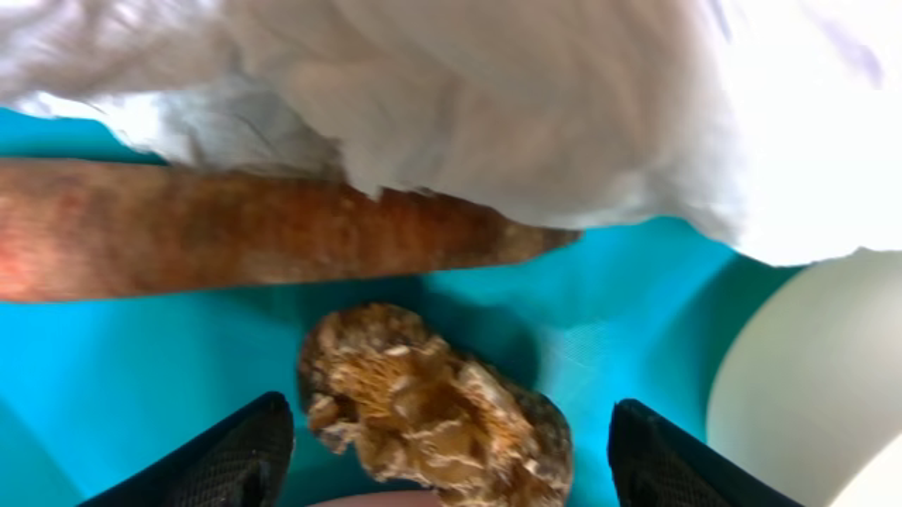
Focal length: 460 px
Prompt: teleop check: sideways distance from claw to the thin orange-brown food stick near <120, 231>?
A. right 6 centimeters B. left 6 centimeters
Response: B. left 6 centimeters

Prompt: What offset, measured in the gripper's frame, separates the fingertips from the white napkin near <587, 113>?
A. right 2 centimeters, up 6 centimeters, back 2 centimeters B. right 2 centimeters, down 6 centimeters, back 2 centimeters
Response: A. right 2 centimeters, up 6 centimeters, back 2 centimeters

Prompt: If I want the jaws centered on the thin orange-brown food stick near <120, 231> vertically in the wrist view, how far up or down do I go?
A. up 4 centimeters B. down 4 centimeters
Response: A. up 4 centimeters

